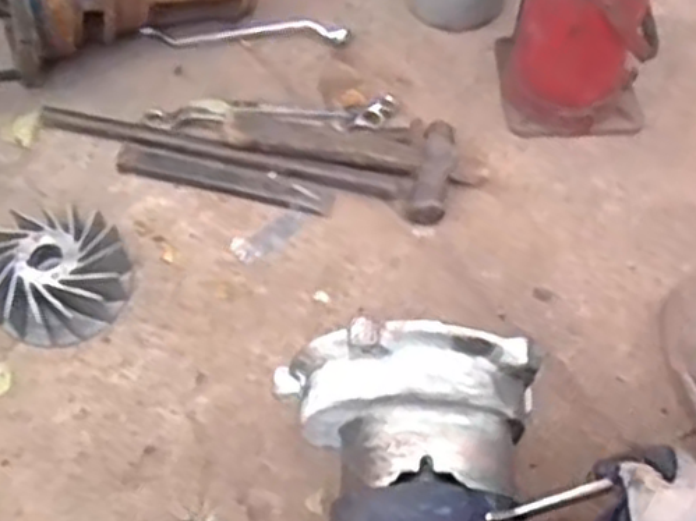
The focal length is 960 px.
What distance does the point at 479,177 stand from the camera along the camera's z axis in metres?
1.013

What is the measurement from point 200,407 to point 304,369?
18.3cm

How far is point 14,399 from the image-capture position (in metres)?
0.891

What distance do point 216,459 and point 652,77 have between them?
669mm

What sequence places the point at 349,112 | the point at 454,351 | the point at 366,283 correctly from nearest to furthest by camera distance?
the point at 454,351
the point at 366,283
the point at 349,112

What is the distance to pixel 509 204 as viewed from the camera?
3.321 ft

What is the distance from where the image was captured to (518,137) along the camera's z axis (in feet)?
3.486

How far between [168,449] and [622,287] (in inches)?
18.52

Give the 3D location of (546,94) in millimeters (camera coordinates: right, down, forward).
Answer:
(211, -177, 1029)

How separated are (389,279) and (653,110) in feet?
1.264

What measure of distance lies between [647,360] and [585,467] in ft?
0.444

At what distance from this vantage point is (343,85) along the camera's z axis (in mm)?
1100

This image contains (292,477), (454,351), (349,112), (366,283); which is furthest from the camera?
(349,112)

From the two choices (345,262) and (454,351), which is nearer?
(454,351)

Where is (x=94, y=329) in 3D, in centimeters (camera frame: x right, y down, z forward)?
(-24.3, 6.6, 92.3)

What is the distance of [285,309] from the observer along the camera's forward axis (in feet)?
3.106

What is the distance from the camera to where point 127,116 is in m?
1.068

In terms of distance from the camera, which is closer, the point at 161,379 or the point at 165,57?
the point at 161,379

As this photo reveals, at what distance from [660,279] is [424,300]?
24.2 cm

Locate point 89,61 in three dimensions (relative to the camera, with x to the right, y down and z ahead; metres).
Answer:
(-0.295, -0.227, 1.120)

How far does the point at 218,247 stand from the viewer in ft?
3.228

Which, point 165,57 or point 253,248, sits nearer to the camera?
point 253,248

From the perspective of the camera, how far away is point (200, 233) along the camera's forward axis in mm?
993
